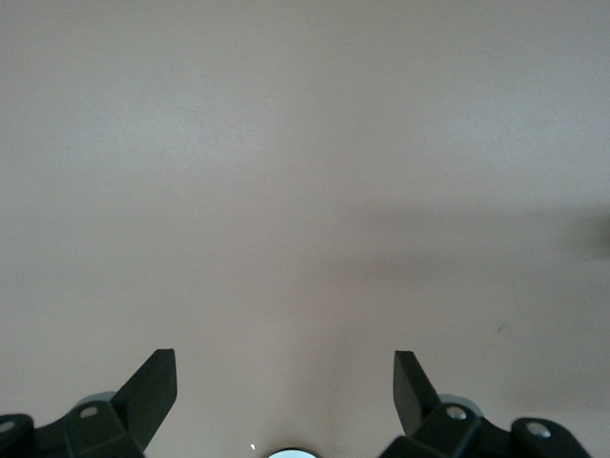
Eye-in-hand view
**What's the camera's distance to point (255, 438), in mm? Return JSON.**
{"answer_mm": 702}

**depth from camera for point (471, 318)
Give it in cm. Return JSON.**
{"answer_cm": 66.9}

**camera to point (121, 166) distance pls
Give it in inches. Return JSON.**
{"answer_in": 24.0}

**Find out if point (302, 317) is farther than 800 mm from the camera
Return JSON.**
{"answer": false}

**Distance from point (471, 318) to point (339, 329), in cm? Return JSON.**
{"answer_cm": 24.0}

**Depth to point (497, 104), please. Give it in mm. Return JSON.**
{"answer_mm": 605}

